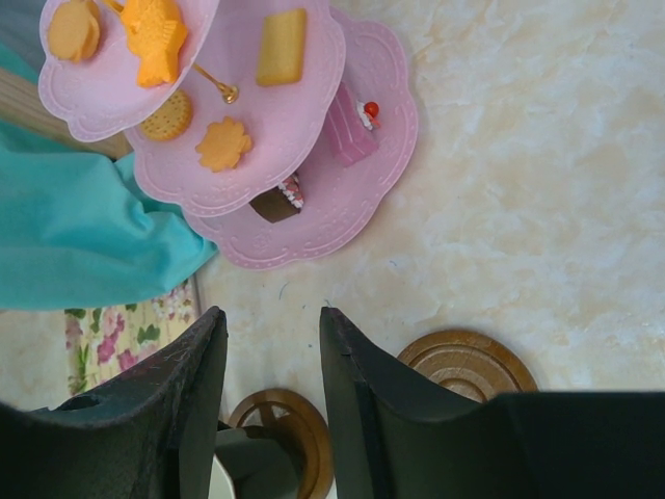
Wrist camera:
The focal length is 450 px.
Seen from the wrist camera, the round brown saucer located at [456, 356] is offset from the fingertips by 12.8 cm right.
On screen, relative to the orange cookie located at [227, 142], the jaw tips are lower.
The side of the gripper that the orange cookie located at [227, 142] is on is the left.
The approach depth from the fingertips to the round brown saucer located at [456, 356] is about 7.2 cm.
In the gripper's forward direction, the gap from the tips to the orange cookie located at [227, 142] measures 19.7 cm.
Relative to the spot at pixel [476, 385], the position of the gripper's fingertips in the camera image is higher.
